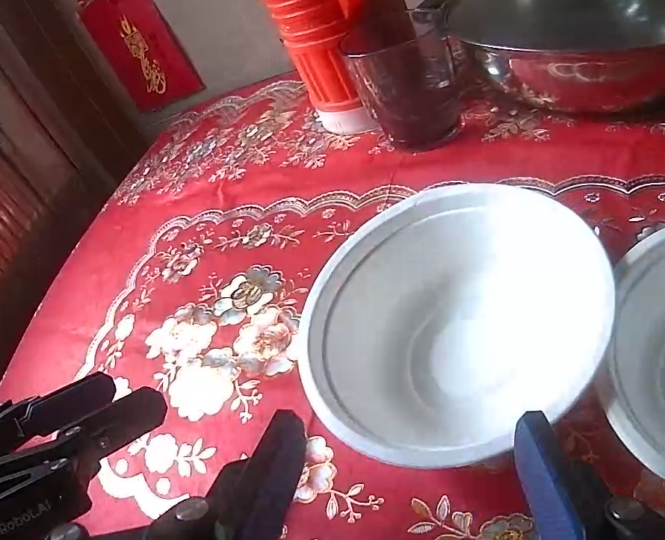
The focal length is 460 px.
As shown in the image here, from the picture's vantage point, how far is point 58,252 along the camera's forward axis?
782 millimetres

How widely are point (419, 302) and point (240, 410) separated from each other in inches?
5.28

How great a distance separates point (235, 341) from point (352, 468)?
0.138 meters

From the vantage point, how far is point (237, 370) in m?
0.308

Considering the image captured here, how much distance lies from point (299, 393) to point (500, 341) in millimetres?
123

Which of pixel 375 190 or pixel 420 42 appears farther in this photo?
pixel 375 190

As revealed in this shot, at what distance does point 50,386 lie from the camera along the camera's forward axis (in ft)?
1.366

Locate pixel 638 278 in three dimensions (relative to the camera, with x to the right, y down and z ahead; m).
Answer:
(0.135, 0.002, 0.173)

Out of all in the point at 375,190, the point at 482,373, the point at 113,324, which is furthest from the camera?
the point at 113,324

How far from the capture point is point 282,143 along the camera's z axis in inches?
19.49

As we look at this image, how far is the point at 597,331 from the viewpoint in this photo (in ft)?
0.509

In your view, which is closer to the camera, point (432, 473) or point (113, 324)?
point (432, 473)

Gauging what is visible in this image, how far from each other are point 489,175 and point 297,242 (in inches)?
6.23

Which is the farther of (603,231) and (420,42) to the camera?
(420,42)

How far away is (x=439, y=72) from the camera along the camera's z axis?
12.92 inches

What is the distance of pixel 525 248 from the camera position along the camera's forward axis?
0.225 metres

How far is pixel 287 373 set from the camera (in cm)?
28.6

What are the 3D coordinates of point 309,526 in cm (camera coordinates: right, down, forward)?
(-1.6, 13.3, 21.5)

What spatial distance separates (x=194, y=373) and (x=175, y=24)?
1.949ft

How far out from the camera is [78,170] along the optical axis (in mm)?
808

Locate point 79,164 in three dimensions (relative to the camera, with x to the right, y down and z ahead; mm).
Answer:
(-510, -212, 803)

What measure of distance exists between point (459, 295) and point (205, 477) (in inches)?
7.64

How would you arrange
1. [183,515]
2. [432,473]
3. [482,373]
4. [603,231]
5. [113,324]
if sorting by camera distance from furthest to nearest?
1. [113,324]
2. [603,231]
3. [482,373]
4. [432,473]
5. [183,515]
